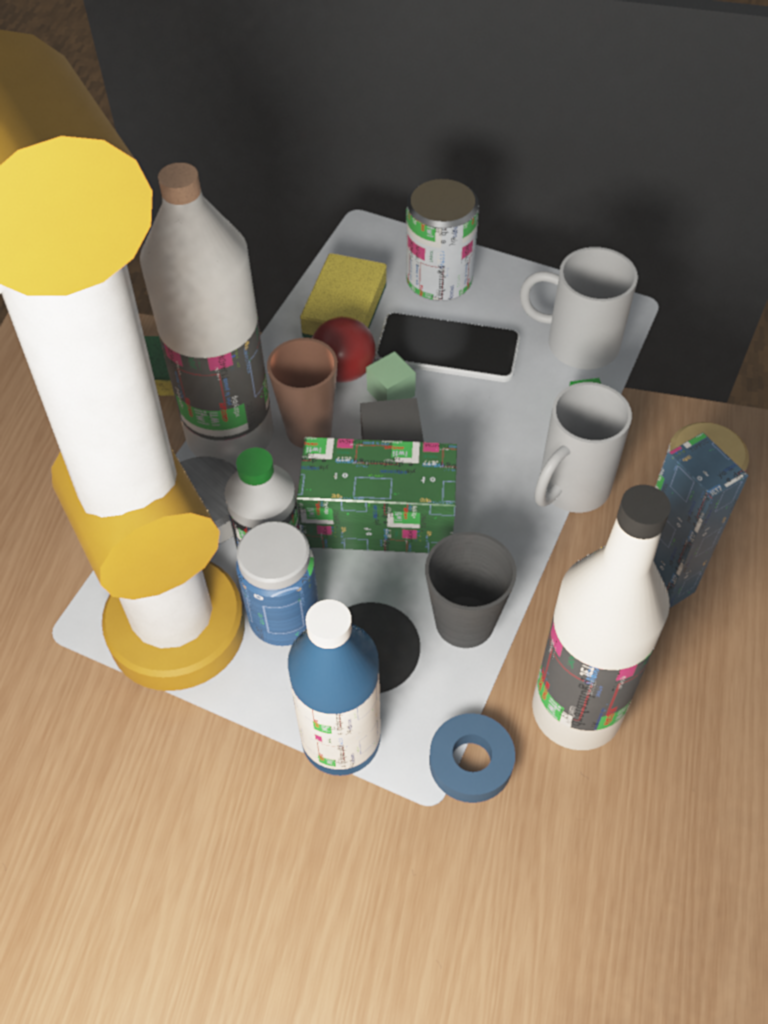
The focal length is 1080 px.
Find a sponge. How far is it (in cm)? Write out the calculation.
Pixel: (344, 292)
Edge pixels: (313, 288), (374, 312)
Apparent size = sqrt((374 - 313)**2 + (312 - 288)**2) = 66 px
Physical size ~ 7.1 cm
Depth = focal length * physical size / apparent size = 1080 * 7.1 / 66 = 116.2 cm
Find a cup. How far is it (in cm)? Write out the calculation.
Pixel: (304, 372)
Edge pixels: (276, 399), (335, 382)
Apparent size = sqrt((335 - 276)**2 + (399 - 382)**2) = 61 px
Physical size ~ 5.8 cm
Depth = focal length * physical size / apparent size = 1080 * 5.8 / 61 = 102.7 cm
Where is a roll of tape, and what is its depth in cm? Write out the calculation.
Pixel: (460, 778)
Edge pixels: (472, 713), (472, 802)
Apparent size = 802 - 713 = 89 px
Physical size ~ 7.2 cm
Depth = focal length * physical size / apparent size = 1080 * 7.2 / 89 = 87.4 cm
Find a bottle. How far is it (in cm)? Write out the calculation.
Pixel: (206, 320)
Edge pixels: (157, 326), (254, 301)
Apparent size = sqrt((254 - 157)**2 + (326 - 301)**2) = 100 px
Physical size ~ 8.4 cm
Depth = focal length * physical size / apparent size = 1080 * 8.4 / 100 = 90.7 cm
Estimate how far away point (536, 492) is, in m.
0.963
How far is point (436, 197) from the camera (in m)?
1.110
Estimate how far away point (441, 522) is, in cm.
95.2
